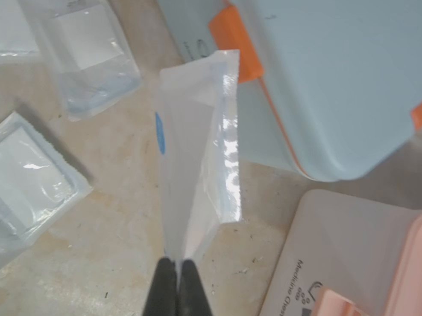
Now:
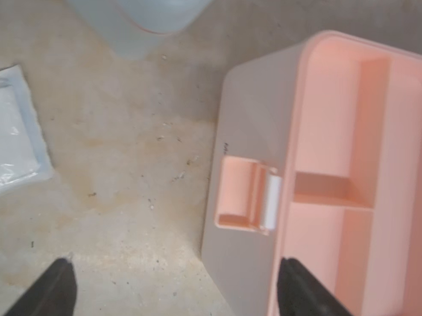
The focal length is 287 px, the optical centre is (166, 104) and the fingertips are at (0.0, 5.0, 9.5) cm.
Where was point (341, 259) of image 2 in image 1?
out of view
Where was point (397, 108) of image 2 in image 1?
out of view
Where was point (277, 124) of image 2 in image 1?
[376, 275]
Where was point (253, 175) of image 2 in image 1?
[346, 313]
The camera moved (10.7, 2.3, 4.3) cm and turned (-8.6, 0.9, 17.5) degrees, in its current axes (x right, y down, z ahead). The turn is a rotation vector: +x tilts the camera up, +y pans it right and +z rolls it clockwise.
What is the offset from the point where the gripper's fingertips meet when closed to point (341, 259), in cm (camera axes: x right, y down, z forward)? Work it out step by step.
Match in image 1: out of view, so can't triangulate
Depth by eye: about 22.9 cm
Right of the camera: about 13.9 cm
Down from the camera: about 11.6 cm
Offset = (right, down, depth) - fingertips = (13.9, 11.6, 22.9) - (0.0, 5.0, 9.5) = (13.9, 6.6, 13.4) cm
Between the fingers? no
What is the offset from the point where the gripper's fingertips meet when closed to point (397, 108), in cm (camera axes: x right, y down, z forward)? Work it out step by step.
Match in image 1: out of view, so can't triangulate
Depth by eye: about 22.1 cm
Right of the camera = (x - centre x) * depth / focal length = (397 - 166) * 22.1 / 287 = 17.8 cm
Down from the camera = (y - centre y) * depth / focal length = (108 - 104) * 22.1 / 287 = 0.3 cm
Offset = (right, down, depth) - fingertips = (17.8, 0.3, 22.1) - (0.0, 5.0, 9.5) = (17.8, -4.7, 12.6) cm
Between the fingers? no
